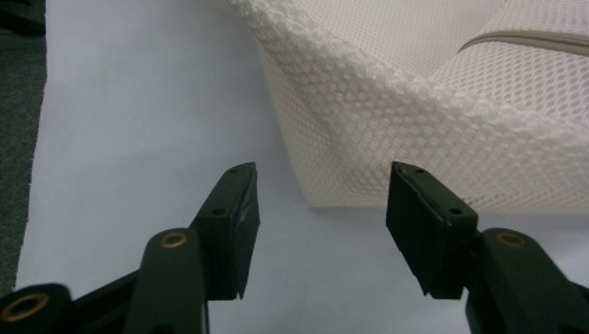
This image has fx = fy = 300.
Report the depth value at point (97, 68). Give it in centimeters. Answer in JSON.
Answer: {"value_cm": 19.7}
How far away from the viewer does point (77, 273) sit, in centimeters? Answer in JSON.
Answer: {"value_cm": 15.1}
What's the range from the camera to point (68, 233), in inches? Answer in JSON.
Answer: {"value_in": 6.2}
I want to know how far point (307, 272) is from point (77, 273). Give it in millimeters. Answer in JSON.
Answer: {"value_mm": 118}
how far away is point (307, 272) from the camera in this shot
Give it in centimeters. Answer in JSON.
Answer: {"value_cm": 16.6}
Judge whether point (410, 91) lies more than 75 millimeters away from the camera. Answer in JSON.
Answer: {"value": true}
